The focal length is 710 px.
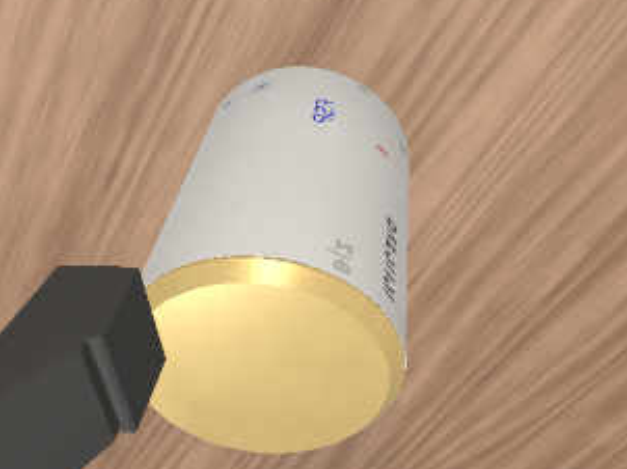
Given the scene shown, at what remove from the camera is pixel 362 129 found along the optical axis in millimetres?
226

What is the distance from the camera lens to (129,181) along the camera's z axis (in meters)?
0.293

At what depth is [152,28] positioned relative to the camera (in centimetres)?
25.1

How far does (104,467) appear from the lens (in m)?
0.419

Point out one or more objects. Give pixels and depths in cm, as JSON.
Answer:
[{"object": "can", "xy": [285, 266], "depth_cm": 16.8}]
